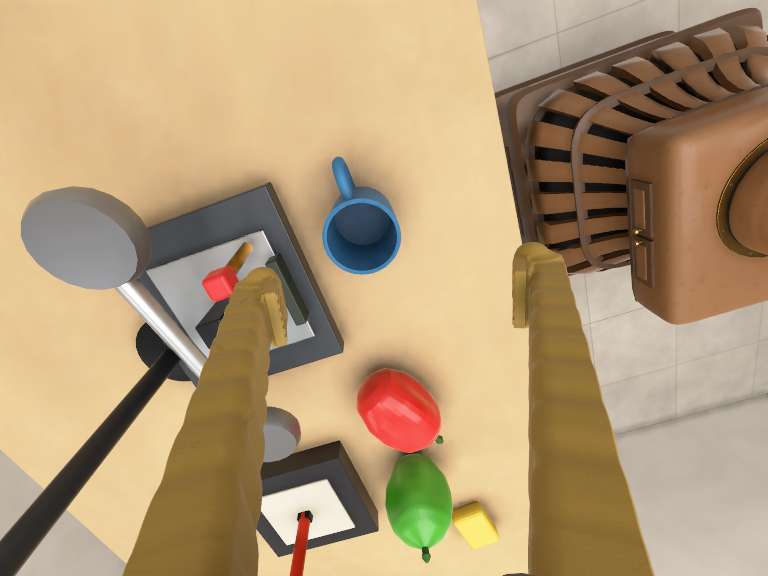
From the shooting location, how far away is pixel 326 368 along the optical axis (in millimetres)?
505

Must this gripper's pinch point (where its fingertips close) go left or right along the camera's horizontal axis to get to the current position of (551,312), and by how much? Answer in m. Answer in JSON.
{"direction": "right", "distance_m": 0.057}

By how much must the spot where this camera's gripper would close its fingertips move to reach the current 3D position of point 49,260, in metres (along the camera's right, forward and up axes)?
(-0.235, 0.016, 0.017)

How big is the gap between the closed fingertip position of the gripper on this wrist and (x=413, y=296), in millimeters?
234

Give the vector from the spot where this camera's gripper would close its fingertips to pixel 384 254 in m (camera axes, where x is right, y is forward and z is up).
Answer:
(-0.007, 0.141, 0.032)

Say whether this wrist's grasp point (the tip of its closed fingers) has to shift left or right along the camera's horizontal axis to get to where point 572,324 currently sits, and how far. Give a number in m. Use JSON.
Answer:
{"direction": "right", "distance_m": 0.060}

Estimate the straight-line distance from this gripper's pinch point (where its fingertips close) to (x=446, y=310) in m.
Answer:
0.255

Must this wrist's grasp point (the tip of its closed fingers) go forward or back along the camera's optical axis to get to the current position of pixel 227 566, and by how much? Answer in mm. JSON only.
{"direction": "back", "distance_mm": 166}

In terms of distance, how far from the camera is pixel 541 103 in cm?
82.4

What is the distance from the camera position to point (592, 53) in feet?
3.647

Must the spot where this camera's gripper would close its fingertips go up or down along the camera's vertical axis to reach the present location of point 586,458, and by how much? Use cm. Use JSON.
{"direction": "down", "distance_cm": 3.8}

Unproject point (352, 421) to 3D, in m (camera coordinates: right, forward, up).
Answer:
(-0.047, 0.547, -0.198)

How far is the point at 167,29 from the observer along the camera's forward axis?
0.339 meters

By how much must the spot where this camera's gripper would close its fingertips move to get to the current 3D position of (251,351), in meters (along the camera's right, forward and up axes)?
(-0.059, -0.089, -0.027)

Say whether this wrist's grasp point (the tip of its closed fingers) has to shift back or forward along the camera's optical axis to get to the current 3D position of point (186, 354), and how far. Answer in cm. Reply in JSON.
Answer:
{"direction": "forward", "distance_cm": 7.8}

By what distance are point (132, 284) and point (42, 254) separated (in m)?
0.054

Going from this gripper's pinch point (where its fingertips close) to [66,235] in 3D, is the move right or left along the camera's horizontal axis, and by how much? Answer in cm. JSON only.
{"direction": "left", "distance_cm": 21.6}

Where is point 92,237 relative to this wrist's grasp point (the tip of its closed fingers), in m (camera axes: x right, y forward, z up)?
(-0.201, 0.011, 0.032)

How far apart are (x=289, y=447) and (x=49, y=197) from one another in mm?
302
